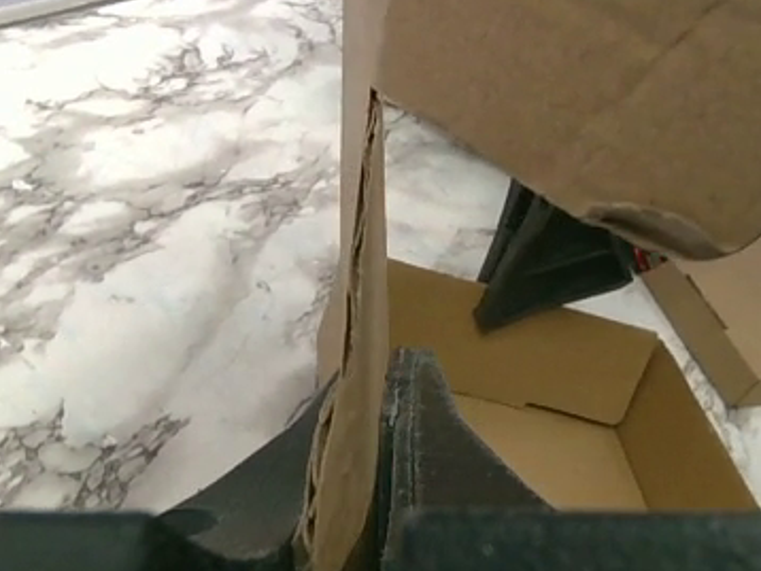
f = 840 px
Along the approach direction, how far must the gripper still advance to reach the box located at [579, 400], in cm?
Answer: 15.5
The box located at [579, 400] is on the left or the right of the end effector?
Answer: right
